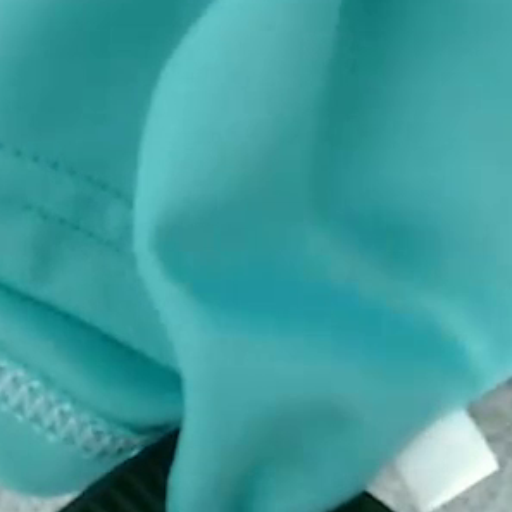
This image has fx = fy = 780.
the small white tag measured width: 0.6 in
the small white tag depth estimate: 4.8 in
